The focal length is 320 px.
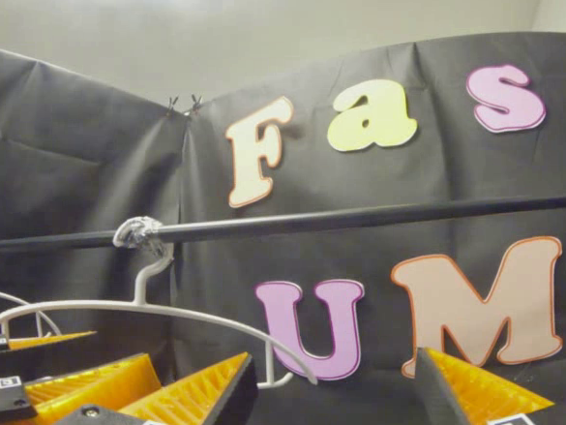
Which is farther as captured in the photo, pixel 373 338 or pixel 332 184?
pixel 332 184

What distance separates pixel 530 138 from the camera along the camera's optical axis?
0.535 metres

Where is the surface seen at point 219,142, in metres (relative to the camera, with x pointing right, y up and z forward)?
(-0.234, 0.281, 1.066)

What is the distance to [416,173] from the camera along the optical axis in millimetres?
651

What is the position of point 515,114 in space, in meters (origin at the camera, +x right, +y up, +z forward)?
(0.558, 0.291, 0.568)

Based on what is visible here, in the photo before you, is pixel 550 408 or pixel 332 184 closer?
pixel 550 408

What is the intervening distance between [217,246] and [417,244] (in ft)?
1.883

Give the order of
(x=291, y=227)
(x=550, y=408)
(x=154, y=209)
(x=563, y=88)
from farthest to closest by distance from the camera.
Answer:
1. (x=154, y=209)
2. (x=563, y=88)
3. (x=291, y=227)
4. (x=550, y=408)

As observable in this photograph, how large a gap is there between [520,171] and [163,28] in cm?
151.8

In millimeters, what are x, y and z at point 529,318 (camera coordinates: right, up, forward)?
(477, -237, 427)

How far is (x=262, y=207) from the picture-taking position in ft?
2.780

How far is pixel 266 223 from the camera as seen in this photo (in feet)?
0.898

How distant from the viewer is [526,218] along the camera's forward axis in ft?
1.573

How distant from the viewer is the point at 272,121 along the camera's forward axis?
94.9 centimetres

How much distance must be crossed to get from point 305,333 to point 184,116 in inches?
43.20

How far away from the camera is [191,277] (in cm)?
93.7

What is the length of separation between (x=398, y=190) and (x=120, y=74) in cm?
144.4

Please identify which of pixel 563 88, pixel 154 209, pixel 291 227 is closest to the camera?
pixel 291 227

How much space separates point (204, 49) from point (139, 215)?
33.96 inches

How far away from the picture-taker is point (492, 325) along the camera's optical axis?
1.526ft

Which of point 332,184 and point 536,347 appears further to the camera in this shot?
point 332,184

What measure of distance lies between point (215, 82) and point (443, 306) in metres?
1.318

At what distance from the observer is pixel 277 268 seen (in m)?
0.770
